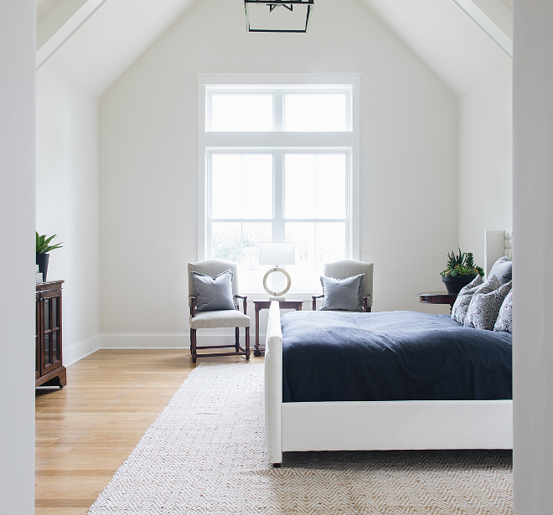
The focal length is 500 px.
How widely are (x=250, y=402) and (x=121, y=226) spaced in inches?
120

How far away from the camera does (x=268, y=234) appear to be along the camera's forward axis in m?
6.00

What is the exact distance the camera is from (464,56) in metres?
5.06

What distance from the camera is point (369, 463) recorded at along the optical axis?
2586 millimetres

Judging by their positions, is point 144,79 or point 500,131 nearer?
point 500,131

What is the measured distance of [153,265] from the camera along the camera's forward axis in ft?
19.1

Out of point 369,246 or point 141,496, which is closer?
point 141,496

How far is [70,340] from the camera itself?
16.8ft

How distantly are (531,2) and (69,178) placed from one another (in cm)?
485

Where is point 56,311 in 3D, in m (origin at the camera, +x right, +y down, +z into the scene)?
(-1.81, 0.44, 4.12)

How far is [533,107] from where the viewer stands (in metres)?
1.00

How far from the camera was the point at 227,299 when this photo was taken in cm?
530

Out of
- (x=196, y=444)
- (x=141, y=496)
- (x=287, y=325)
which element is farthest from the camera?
(x=287, y=325)

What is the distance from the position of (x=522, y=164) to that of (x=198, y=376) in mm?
3878

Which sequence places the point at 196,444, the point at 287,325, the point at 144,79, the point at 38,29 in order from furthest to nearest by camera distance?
the point at 144,79 > the point at 38,29 > the point at 287,325 > the point at 196,444

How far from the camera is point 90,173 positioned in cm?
564

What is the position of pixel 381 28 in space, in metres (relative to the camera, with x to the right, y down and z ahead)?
(1.21, -2.64, 5.77)

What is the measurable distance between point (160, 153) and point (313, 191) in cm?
185

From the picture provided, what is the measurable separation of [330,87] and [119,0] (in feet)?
8.11

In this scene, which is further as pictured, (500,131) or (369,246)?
(369,246)

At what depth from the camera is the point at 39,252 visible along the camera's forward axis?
12.8 feet

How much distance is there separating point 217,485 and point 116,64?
15.6 ft

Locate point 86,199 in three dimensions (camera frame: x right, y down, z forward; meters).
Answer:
(-2.09, -0.64, 5.52)
